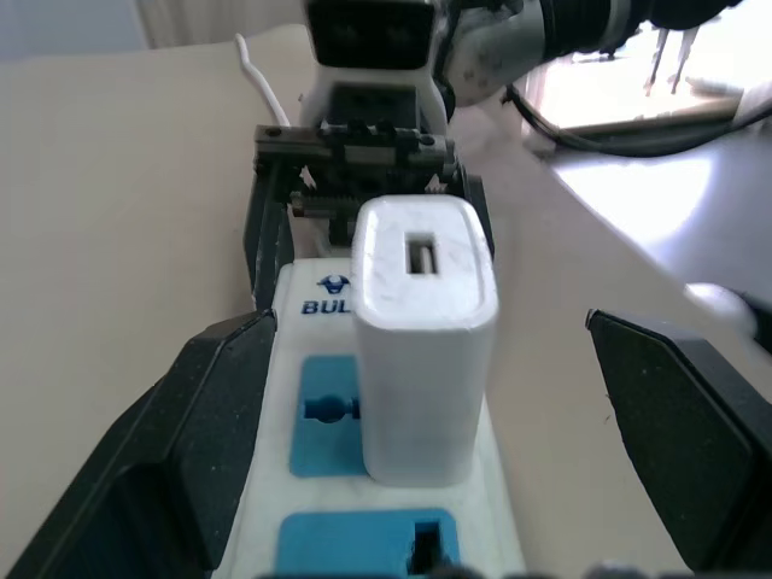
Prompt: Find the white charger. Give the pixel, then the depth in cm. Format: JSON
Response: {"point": [422, 338], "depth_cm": 8}

